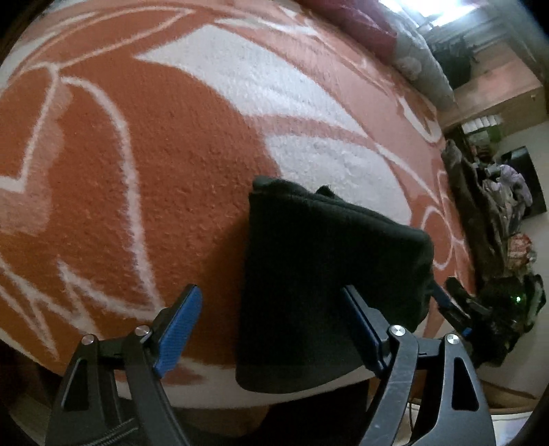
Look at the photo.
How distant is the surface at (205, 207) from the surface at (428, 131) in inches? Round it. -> around 35 in
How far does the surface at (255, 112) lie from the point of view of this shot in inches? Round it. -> around 9 in
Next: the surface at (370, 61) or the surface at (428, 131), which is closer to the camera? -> the surface at (370, 61)
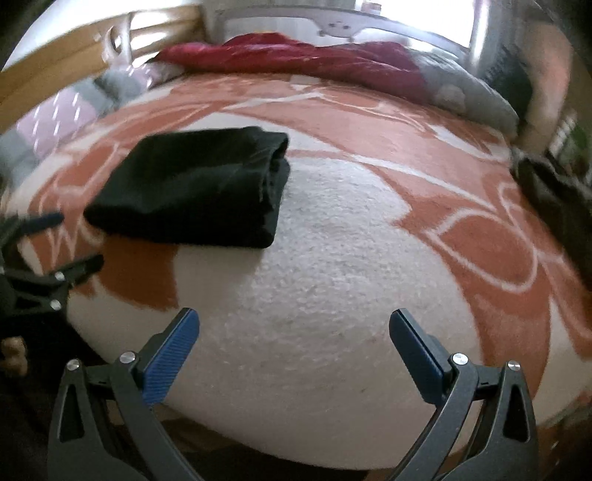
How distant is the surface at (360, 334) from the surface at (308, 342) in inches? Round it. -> around 2 in
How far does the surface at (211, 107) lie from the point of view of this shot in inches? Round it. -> around 21 in
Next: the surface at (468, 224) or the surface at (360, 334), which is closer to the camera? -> the surface at (360, 334)
